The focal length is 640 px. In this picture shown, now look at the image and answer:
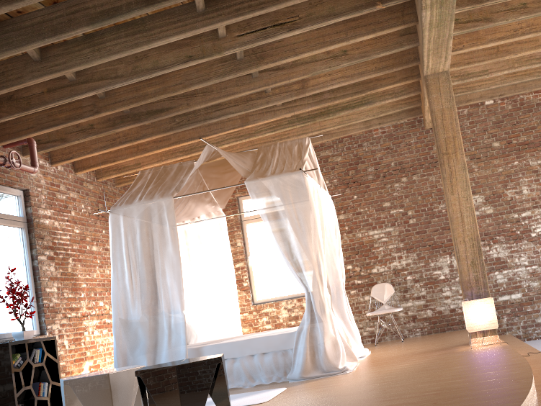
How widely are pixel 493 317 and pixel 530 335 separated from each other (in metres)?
3.12

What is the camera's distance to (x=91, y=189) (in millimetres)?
9569

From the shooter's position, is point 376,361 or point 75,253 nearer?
point 376,361

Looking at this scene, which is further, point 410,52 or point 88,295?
point 88,295

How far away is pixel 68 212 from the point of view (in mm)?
8805

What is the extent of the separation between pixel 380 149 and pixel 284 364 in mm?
4699

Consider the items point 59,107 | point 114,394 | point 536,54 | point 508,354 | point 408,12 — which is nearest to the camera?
point 114,394

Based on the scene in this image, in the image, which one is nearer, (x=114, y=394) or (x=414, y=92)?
(x=114, y=394)

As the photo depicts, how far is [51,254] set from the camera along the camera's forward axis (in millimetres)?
8211

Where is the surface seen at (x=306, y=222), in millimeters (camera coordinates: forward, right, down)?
(6564, 375, 206)

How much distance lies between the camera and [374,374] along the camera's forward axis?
565cm

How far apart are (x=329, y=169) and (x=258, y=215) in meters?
1.39

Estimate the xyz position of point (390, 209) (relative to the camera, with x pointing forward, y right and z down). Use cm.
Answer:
(984, 188, 11)

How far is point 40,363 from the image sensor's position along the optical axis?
7.02 meters

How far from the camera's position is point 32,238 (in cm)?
797

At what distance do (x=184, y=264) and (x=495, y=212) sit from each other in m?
4.69

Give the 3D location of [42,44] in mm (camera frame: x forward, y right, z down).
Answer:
(5494, -1875, -1300)

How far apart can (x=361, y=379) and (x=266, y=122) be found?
4203 mm

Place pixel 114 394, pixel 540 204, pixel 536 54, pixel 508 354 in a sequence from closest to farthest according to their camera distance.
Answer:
pixel 114 394, pixel 508 354, pixel 536 54, pixel 540 204

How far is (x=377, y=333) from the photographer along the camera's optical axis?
938cm

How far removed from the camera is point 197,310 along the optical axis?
8640mm

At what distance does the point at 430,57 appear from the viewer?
683cm

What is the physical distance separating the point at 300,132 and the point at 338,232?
2.16 m
